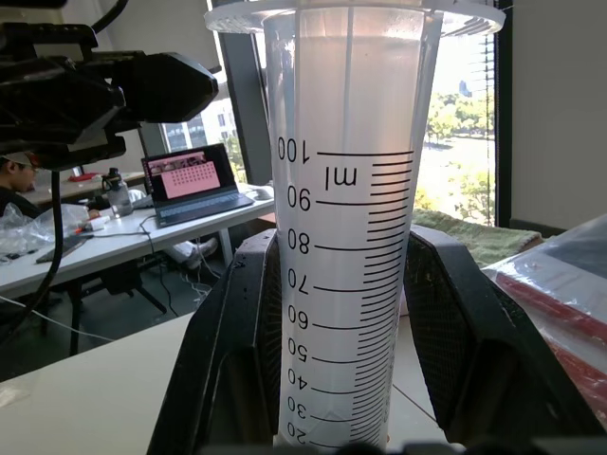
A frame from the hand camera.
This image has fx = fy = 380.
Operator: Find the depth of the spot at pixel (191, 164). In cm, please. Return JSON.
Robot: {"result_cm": 136.1}
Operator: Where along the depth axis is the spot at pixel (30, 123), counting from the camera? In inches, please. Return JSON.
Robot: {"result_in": 4.9}
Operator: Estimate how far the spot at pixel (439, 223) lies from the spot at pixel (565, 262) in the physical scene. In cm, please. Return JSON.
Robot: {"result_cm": 23.7}
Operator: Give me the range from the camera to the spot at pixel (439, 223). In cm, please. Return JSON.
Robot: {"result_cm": 60.7}
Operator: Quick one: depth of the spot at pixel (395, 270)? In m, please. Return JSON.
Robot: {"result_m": 0.085}
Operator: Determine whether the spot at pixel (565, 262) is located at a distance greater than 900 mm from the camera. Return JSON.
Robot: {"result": false}
